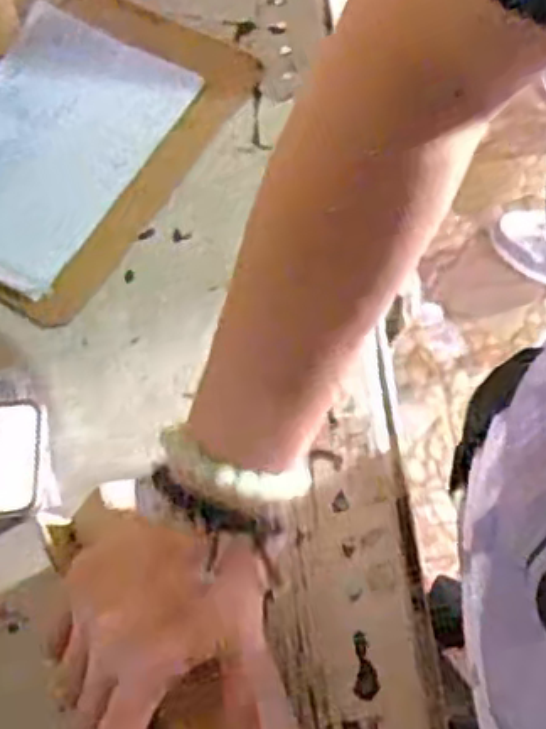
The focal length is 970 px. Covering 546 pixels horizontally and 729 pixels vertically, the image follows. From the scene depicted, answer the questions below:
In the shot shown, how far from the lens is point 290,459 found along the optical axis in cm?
44.3

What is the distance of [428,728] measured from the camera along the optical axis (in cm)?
54.0

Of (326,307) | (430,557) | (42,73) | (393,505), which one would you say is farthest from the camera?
(430,557)

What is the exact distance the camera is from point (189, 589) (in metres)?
0.444

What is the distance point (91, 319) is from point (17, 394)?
67mm

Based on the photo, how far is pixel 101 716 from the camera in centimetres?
43.8

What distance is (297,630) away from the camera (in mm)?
551

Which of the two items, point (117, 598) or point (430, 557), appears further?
point (430, 557)

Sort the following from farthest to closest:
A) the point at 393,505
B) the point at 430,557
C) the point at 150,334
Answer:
the point at 430,557
the point at 150,334
the point at 393,505

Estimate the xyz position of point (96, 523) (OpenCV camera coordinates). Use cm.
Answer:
(-8.7, 7.8, 48.9)

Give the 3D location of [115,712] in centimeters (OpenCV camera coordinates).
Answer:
(-6.8, 14.9, 43.6)

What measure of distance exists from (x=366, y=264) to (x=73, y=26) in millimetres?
437

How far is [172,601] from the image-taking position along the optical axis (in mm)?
444

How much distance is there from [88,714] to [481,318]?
1143 mm

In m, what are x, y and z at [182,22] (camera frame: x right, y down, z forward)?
(-0.071, -0.269, 0.747)

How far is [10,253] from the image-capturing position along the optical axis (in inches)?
26.12

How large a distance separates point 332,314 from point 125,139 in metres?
0.343

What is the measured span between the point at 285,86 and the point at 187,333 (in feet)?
0.703

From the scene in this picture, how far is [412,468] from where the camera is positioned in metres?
1.423

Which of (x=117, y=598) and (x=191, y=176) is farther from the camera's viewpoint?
(x=191, y=176)

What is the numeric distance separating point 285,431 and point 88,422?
0.216m

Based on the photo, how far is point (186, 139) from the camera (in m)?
0.700

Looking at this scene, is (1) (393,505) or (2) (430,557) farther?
(2) (430,557)
